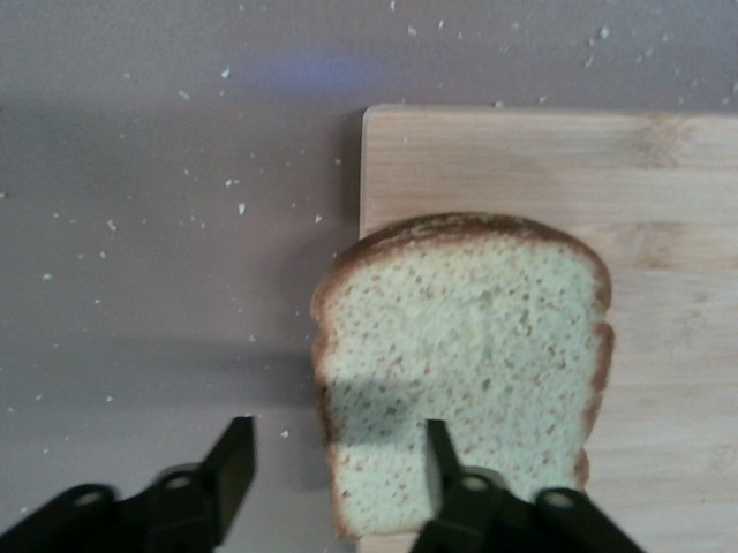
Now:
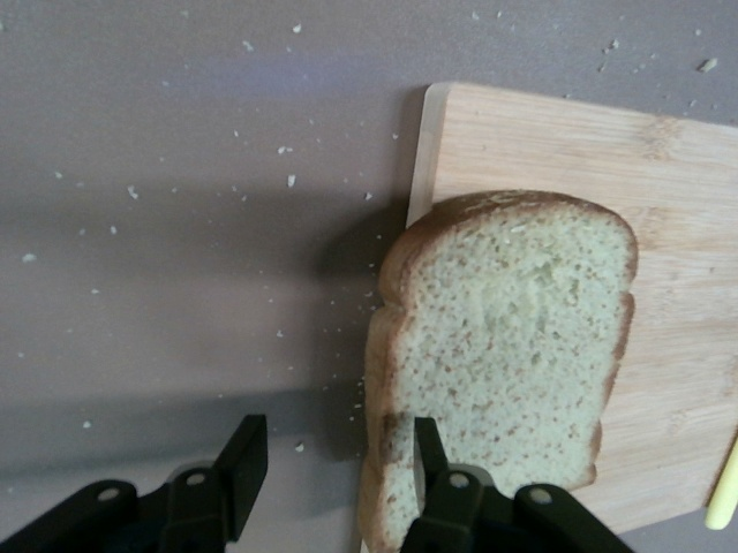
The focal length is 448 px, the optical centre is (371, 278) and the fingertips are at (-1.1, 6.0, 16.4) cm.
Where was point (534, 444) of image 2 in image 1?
[498, 465]
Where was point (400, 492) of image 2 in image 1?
[354, 489]
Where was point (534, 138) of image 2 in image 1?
[478, 158]
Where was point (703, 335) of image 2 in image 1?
out of view
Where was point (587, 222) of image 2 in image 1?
[531, 251]
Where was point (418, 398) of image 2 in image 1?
[355, 412]
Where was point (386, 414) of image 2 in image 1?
[326, 424]
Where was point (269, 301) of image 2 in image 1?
[238, 311]
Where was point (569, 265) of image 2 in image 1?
[513, 295]
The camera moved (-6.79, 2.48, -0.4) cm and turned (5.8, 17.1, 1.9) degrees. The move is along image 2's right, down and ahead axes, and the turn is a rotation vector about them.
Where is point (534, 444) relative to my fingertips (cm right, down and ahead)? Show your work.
Match in image 1: (498, 465)
Lens distortion: small
Without the rotation = (498, 465) rotated by (-5.8, -17.1, -1.9) degrees = (370, 510)
Shift in x = 370 − 534 = -164 px
Pixels from centre = 370 − 371 = -1 px
Depth = (focal length × move right − pixels from centre × move ahead) / shift = (448 × (-6.79) − (-1) × (-0.4)) / (-164) = (-3041.92 − 0.4) / (-164) = -3042.32 / (-164) = 18.6 cm
Right of the camera = (x − centre x) × depth / focal length = (534 − 371) × 18.6 / 448 = 6.8 cm
Down from the camera = (y − centre y) × depth / focal length = (444 − 278) × 18.6 / 448 = 6.9 cm
Offset = (right, down, depth) − fingertips = (6.8, 6.9, 18.6) − (-1.1, 6.0, 16.4) = (7.9, 0.9, 2.2) cm
Between the fingers? no
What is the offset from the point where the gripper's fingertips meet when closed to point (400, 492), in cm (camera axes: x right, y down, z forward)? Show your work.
Match in image 1: (354, 489)
Lens distortion: small
Without the rotation = (354, 489) rotated by (-5.8, -17.1, -1.9) degrees = (218, 565)
Shift in x = 218 − 400 = -182 px
Pixels from centre = 218 − 371 = -153 px
Depth = (focal length × move right − pixels from centre × move ahead) / shift = (448 × (-6.79) − (-153) × (-0.4)) / (-182) = (-3041.92 − 61.2) / (-182) = -3103.12 / (-182) = 17.1 cm
Right of the camera = (x − centre x) × depth / focal length = (400 − 371) × 17.1 / 448 = 1.1 cm
Down from the camera = (y − centre y) × depth / focal length = (492 − 278) × 17.1 / 448 = 8.2 cm
Offset = (right, down, depth) − fingertips = (1.1, 8.2, 17.1) − (-1.1, 6.0, 16.4) = (2.2, 2.2, 0.7) cm
Between the fingers? no
